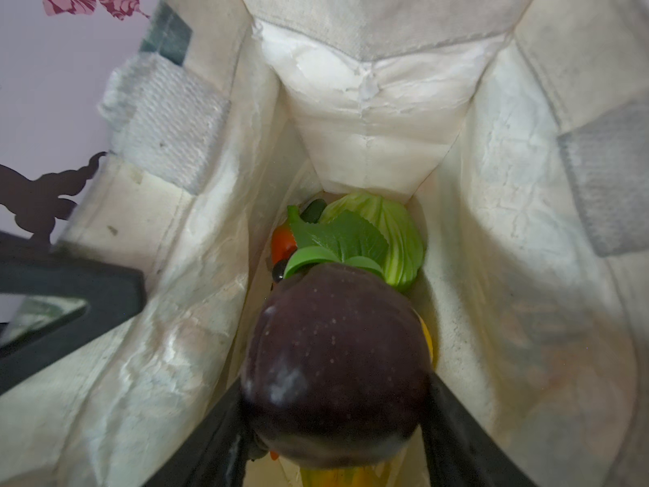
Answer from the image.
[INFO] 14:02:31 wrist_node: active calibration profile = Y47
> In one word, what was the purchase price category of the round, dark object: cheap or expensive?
Unknown
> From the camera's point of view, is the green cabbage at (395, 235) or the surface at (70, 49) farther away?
the surface at (70, 49)
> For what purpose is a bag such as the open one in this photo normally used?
It is normally used for carrying or storing items.
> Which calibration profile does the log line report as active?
Profile Y47
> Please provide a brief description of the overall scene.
The photo looks down into an open, pale bag with a creased, slightly shiny interior. A glossy, dark purple object with a green top is held between black gripper fingers, and green, orange and yellow items are partly visible beyond it. Another black part appears at the left edge, in front of a pale surface with dark and pink patterns.
